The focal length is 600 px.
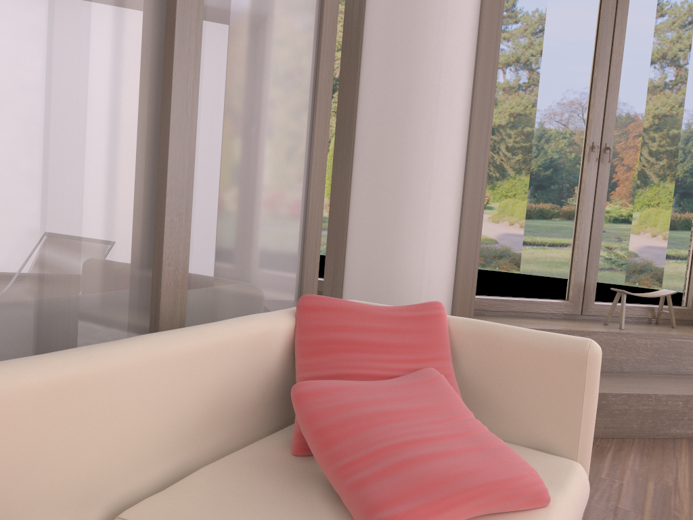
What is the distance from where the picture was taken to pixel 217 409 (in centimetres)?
149

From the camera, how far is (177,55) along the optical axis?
1571 millimetres

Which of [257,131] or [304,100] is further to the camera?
[304,100]

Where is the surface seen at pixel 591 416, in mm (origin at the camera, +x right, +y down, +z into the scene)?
(692, 440, 1694)

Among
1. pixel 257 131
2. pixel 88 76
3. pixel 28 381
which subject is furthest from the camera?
pixel 257 131

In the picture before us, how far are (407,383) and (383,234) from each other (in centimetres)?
185

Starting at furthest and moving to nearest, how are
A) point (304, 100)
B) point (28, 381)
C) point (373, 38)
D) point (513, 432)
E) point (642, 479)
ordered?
point (373, 38), point (642, 479), point (304, 100), point (513, 432), point (28, 381)

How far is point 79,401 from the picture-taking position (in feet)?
3.72

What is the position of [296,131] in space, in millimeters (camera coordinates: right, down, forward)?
(-176, -448, 2095)

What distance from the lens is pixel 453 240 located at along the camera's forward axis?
3254 mm

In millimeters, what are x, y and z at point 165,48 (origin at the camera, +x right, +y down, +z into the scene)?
(-474, -554, 1573)

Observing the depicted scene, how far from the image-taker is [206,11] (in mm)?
1660

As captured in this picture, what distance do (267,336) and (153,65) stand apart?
78 cm

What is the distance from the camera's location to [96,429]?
117 cm

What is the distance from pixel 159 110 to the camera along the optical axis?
162cm

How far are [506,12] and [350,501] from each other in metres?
3.20

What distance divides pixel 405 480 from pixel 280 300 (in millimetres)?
1024

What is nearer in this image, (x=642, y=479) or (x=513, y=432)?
(x=513, y=432)

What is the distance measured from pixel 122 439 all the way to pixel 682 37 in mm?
4052

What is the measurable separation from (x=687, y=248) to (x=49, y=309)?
3.91 meters

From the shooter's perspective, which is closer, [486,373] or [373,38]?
[486,373]

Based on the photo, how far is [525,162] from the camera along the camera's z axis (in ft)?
12.1

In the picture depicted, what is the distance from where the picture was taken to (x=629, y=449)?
9.69 feet
